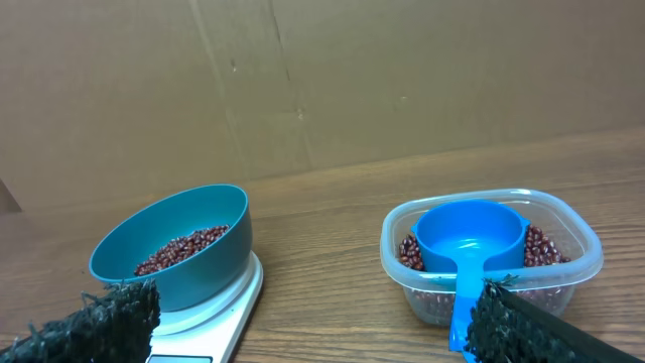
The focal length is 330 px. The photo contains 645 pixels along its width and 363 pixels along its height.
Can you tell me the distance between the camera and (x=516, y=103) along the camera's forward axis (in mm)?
537

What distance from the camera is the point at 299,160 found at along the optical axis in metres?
0.651

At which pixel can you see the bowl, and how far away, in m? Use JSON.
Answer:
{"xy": [177, 247], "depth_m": 0.390}

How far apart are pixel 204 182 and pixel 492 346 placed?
69.3 cm

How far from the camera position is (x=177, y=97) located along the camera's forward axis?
634mm

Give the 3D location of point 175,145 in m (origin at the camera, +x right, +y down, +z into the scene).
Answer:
(-0.302, -0.071, 0.683)

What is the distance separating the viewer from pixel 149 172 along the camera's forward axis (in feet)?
2.383

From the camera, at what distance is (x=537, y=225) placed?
30.2 cm

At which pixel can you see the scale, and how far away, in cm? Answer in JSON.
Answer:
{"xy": [218, 313], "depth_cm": 31.7}

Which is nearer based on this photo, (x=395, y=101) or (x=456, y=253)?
(x=456, y=253)

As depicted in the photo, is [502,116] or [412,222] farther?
[502,116]

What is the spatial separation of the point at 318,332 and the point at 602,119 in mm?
563

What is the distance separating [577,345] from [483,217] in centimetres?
24.7

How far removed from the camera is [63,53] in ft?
2.077

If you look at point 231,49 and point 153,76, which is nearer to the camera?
point 231,49

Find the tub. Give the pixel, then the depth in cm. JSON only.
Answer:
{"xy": [425, 306], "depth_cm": 26.5}

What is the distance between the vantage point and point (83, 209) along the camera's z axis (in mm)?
766

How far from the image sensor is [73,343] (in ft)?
0.207

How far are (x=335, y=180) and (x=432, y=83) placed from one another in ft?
0.768

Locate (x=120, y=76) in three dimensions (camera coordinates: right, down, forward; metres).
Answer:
(-0.390, -0.203, 0.634)
